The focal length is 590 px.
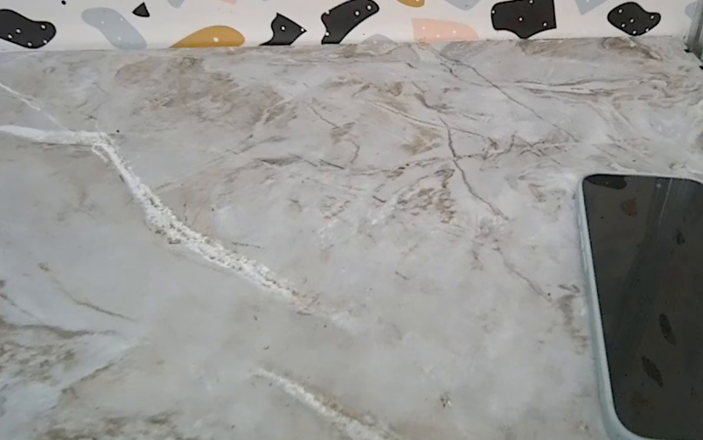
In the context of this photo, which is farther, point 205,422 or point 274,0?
point 274,0

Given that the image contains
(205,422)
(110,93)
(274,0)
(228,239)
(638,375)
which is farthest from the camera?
(274,0)

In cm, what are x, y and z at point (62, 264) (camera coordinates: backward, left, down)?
(-30.8, 12.8, 1.7)

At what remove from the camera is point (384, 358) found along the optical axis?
0.248 m

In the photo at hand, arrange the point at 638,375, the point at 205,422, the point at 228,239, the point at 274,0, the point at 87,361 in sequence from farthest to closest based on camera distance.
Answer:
the point at 274,0
the point at 228,239
the point at 87,361
the point at 205,422
the point at 638,375

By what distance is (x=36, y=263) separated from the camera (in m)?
0.309

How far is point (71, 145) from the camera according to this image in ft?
1.246

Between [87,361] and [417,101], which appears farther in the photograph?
[417,101]

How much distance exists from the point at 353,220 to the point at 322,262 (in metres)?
0.031

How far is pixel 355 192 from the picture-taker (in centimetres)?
32.7

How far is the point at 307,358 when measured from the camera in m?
0.252

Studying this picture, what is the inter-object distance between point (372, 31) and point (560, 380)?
34.3 cm

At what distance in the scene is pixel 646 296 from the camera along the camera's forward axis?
0.786 feet

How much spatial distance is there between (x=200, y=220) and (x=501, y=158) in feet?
0.543

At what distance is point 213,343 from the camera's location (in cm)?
26.3

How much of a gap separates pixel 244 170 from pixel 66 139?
11.3 centimetres

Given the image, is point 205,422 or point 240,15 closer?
point 205,422

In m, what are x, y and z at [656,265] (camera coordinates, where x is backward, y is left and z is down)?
(-0.250, -0.140, 0.020)

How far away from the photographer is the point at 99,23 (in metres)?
0.504

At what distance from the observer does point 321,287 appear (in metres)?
0.279

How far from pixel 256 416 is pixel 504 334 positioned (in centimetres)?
10.1

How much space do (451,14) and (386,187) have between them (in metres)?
0.222

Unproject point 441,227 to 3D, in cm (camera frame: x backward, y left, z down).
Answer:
(-29.9, -4.8, 0.3)
